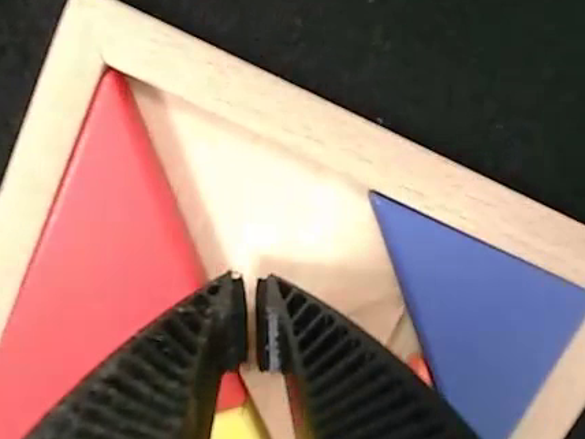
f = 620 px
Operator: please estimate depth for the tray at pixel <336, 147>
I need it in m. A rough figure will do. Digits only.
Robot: 0.12
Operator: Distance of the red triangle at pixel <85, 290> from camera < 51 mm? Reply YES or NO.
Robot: NO
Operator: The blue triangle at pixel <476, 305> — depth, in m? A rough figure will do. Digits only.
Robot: 0.13
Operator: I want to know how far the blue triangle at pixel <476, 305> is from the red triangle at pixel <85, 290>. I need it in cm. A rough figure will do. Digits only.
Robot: 8
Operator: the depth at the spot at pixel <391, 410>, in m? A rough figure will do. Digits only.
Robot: 0.09
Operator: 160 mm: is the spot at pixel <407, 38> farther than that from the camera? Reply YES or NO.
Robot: NO
